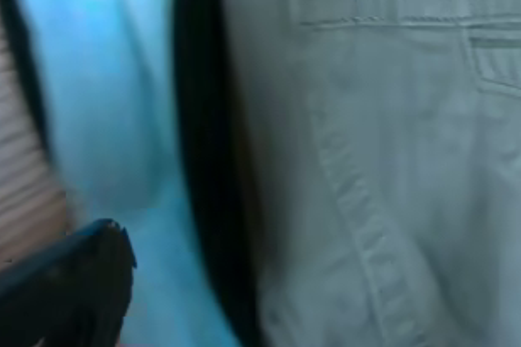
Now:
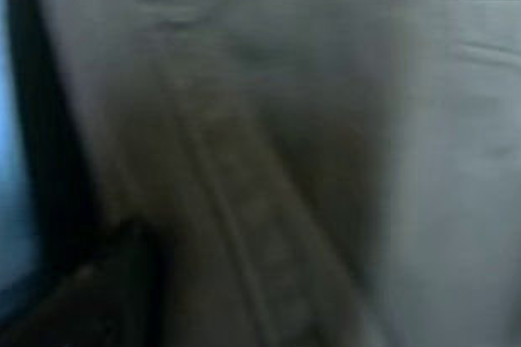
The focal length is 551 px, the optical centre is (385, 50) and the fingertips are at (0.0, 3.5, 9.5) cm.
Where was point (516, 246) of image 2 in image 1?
out of view
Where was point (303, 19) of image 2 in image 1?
[381, 61]
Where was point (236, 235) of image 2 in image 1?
[344, 213]
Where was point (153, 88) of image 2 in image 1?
[295, 107]
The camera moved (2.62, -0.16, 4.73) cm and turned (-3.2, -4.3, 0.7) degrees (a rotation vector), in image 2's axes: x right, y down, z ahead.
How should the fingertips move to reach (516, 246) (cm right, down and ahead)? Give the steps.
Same point in image 1: out of view, so can't triangulate
Estimated depth ≈ 12.3 cm
Right of the camera = (x − centre x) × depth ÷ focal length = (516 − 385) × 12.3 ÷ 551 = 2.9 cm
Down from the camera = (y − centre y) × depth ÷ focal length = (246 − 50) × 12.3 ÷ 551 = 4.4 cm
From the fingertips = (right, down, depth) − fingertips = (2.9, 4.4, 12.3) − (0.0, 3.5, 9.5) = (2.9, 0.9, 2.8) cm
Between the fingers? no
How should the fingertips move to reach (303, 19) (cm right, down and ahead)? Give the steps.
Same point in image 1: (381, 61)
Lens distortion: small
With the camera's turn undone = (381, 61) rotated by (3.2, 4.3, -0.7) degrees = (422, 30)
Parallax in x = 422 − 303 = 119 px
Pixels from centre = 422 − 385 = 37 px
Depth = (focal length × move right − pixels from centre × move ahead) ÷ parallax = (551 × 2.62 − 37 × 4.73) ÷ 119 = (1443.62 − 175.01) ÷ 119 = 1268.61 ÷ 119 = 10.7 cm
Right of the camera = (x − centre x) × depth ÷ focal length = (303 − 385) × 10.7 ÷ 551 = -1.6 cm
Down from the camera = (y − centre y) × depth ÷ focal length = (19 − 50) × 10.7 ÷ 551 = -0.6 cm
From the fingertips = (right, down, depth) − fingertips = (-1.6, -0.6, 10.7) − (0.0, 3.5, 9.5) = (-1.6, -4.1, 1.2) cm
Between the fingers? no
